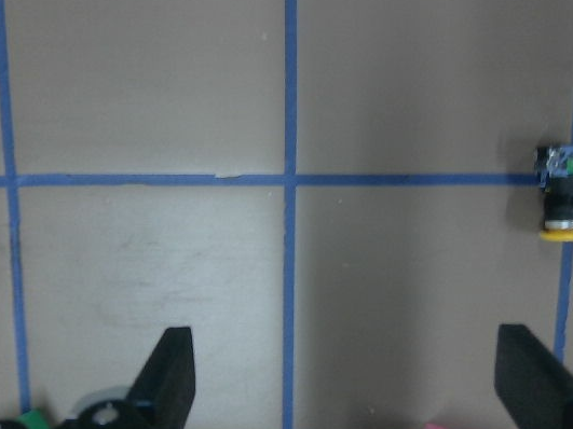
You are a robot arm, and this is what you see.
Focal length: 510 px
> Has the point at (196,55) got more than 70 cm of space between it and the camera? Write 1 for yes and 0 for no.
0
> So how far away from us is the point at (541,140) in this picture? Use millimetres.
That's 410 mm.
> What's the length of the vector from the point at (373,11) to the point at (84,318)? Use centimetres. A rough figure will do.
About 36 cm.
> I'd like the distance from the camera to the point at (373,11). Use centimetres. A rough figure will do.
It's 40 cm away.
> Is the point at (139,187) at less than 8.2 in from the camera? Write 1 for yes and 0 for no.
0
